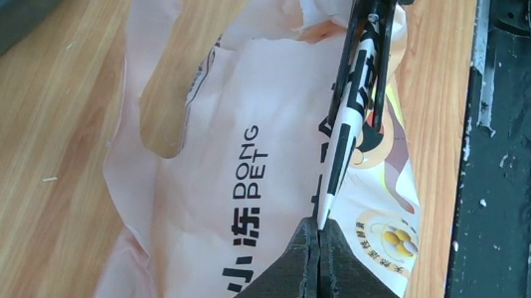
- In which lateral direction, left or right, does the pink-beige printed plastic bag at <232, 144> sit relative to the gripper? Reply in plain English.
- Hmm, left.
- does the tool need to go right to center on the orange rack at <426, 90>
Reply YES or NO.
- No orange rack in view, so I can't say.
